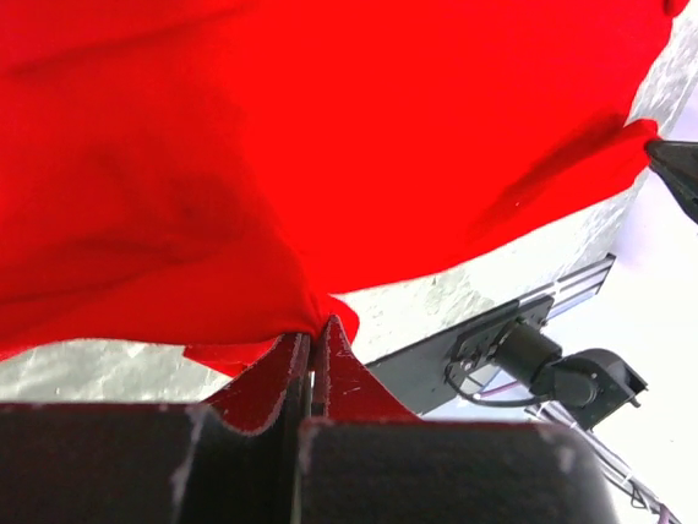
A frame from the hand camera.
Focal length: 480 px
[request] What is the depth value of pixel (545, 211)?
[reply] Depth: 0.421 meters.
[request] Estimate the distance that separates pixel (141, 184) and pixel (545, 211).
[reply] 0.340 meters
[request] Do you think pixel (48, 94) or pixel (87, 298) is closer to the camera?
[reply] I'd say pixel (48, 94).
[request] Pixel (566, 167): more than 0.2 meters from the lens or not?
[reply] yes
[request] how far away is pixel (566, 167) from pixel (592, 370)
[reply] About 0.216 meters, straight-line.
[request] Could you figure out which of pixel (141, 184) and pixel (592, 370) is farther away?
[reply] Pixel (592, 370).
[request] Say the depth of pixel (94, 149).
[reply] Roughly 0.185 meters from the viewpoint.
